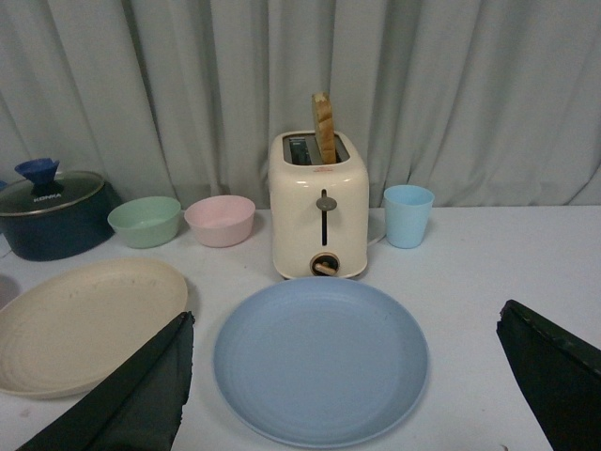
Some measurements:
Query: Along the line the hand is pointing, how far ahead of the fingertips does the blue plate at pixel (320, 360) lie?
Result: 8.1in.
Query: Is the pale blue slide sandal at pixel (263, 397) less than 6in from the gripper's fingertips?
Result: I can't see the pale blue slide sandal here.
